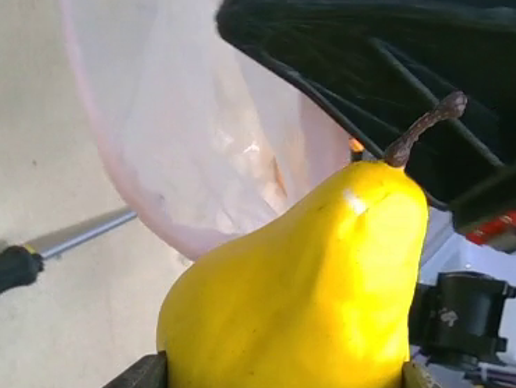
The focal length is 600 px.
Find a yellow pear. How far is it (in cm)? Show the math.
Location: (282, 318)
Edges: (189, 266), (409, 307)
Size in pixels = sqrt((409 - 189)**2 + (307 - 266)**2) = 224 px
True size ~ 5.0 cm
Distance = focal length * true size / size in pixels = 600 * 5.0 / 224 = 13.4 cm
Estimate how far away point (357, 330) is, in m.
0.123
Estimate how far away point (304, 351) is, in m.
0.122
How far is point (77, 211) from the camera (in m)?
0.328
